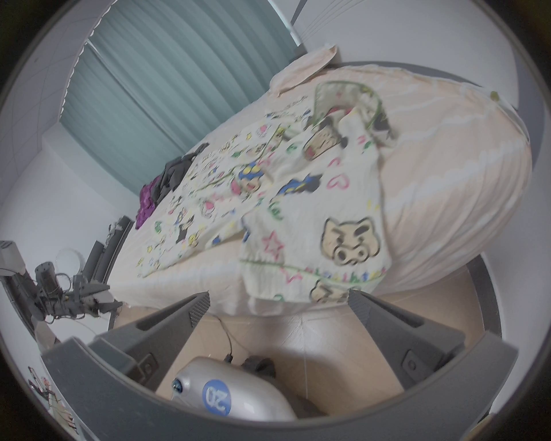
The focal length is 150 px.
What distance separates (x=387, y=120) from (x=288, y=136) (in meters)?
0.164

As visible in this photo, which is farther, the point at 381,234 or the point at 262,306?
the point at 262,306

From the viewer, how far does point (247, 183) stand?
0.651ft

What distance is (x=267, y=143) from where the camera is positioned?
0.246 meters

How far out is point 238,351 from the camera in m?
0.473

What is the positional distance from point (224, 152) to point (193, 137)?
1.604 m

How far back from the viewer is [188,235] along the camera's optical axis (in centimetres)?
24.2

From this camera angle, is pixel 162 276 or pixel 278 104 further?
pixel 278 104

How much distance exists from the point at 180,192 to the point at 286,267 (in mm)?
498

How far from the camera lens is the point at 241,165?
0.265 meters

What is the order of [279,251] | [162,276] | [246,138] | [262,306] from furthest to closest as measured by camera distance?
[246,138], [162,276], [262,306], [279,251]

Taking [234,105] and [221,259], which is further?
[234,105]

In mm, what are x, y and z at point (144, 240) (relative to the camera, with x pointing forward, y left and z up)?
(459, 509, -76)

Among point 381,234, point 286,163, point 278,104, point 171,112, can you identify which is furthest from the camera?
point 171,112

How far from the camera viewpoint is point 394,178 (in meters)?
0.114

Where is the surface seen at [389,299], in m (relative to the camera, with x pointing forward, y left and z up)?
(0.363, -0.361, -0.248)

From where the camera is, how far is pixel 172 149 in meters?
1.611

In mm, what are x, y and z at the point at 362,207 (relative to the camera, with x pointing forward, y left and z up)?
(109, -71, 11)

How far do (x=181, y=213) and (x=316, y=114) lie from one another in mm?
348

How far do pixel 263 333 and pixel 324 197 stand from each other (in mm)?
586

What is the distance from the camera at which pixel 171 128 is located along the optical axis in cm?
140.6

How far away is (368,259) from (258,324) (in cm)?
57.7

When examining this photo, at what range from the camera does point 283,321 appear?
0.485 m
